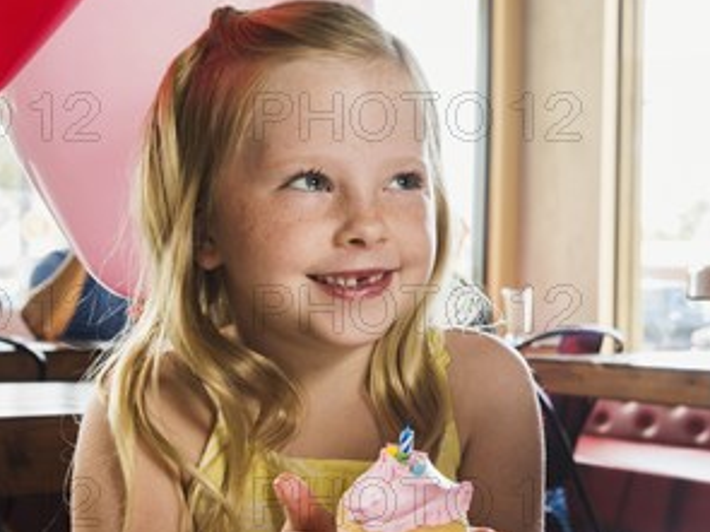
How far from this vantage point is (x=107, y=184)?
68.4 inches

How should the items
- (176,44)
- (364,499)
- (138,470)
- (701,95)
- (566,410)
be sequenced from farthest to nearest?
(701,95) > (566,410) > (176,44) > (138,470) > (364,499)

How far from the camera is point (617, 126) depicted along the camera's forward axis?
5.99 meters

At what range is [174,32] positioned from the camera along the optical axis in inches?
68.9

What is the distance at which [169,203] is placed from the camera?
4.23ft

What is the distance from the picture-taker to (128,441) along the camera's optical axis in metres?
1.13

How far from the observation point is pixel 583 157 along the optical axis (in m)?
6.09

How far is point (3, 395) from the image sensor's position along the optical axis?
2.29 metres

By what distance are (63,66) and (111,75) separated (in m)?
0.06

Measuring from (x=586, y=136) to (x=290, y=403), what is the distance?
197 inches

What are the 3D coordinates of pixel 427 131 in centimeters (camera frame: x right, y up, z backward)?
(7, 13, -129)

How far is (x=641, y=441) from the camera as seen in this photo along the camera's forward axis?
5.04m

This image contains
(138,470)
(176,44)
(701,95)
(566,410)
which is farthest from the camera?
(701,95)

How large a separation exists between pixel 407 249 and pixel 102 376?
33 cm

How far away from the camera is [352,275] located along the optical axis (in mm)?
1182

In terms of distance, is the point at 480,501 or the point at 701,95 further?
the point at 701,95

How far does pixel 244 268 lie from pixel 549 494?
6.35 feet

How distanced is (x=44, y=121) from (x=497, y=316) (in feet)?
12.2

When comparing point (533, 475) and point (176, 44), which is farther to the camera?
point (176, 44)

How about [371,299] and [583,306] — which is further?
[583,306]

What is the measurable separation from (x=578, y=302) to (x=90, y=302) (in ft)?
8.44

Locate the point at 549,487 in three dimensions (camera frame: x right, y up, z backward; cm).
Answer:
(40, -45, -274)

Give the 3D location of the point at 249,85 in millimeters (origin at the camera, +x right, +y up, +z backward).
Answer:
(-95, 163, -1238)
